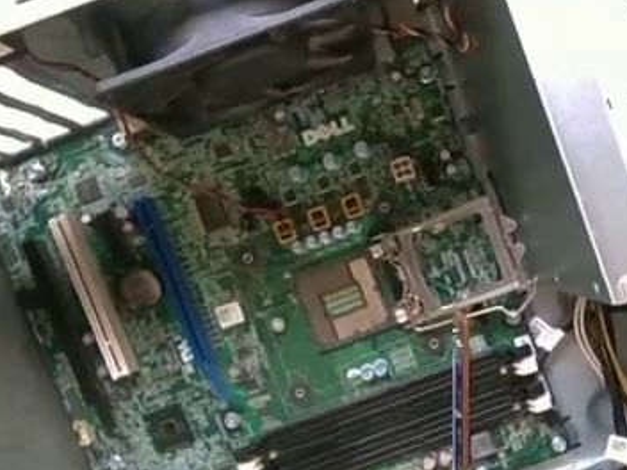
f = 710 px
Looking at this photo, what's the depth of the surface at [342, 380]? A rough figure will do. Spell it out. Three hundred sixty-seven millimetres.
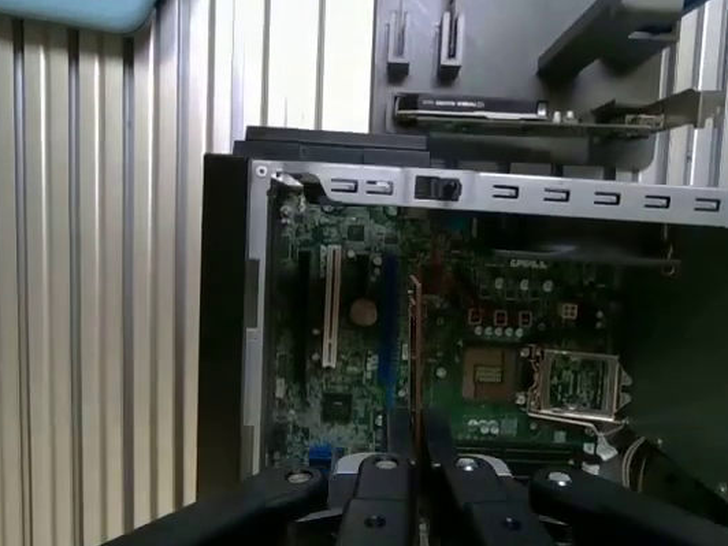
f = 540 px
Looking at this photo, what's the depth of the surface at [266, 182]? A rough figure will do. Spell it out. Two hundred thirty-seven millimetres.
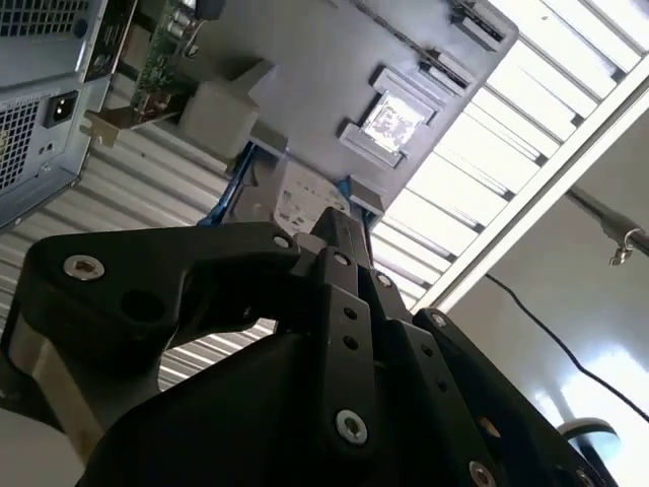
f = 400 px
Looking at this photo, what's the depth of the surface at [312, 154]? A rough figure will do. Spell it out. Three hundred thirty-four millimetres.
